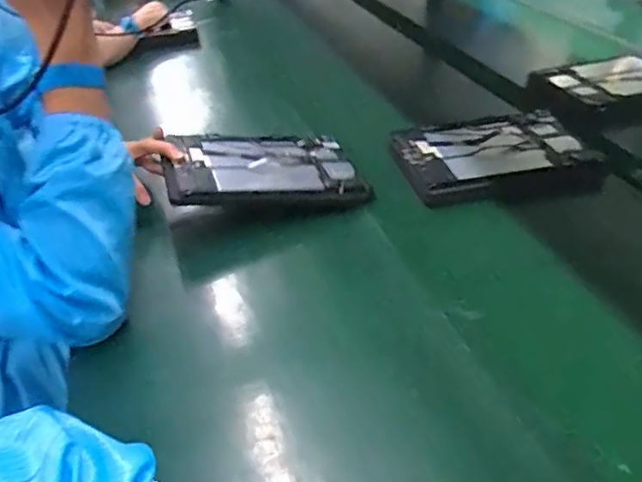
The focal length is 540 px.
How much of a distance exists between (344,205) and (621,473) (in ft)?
1.221

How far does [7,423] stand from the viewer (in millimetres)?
333

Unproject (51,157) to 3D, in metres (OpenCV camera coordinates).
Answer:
(-0.231, -0.072, 0.448)

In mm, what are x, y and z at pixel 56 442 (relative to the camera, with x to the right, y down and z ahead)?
(-155, 117, 311)

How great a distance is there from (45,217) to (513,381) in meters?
0.430

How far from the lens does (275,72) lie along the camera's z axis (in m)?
1.304

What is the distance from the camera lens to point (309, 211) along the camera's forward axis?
2.105 feet

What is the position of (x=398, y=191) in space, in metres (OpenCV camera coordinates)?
(0.095, -0.062, 0.679)

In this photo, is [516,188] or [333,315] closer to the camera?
[333,315]

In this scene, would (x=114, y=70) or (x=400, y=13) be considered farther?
(x=400, y=13)

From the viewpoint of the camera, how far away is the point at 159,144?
64.6 centimetres

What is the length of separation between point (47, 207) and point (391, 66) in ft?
3.594

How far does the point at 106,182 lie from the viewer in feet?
1.515

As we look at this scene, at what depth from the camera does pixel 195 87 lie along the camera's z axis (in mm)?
1172

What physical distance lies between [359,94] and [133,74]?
1.856ft

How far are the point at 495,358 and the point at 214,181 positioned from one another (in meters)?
0.352

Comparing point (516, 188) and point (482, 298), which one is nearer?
point (482, 298)

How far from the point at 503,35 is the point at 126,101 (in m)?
1.517

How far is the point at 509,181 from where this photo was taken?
2.260 feet

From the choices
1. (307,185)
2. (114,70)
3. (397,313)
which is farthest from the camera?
(114,70)

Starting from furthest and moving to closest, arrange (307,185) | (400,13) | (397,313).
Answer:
(400,13), (307,185), (397,313)

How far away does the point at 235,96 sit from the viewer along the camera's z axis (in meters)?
1.234

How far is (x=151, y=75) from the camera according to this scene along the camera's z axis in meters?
1.121
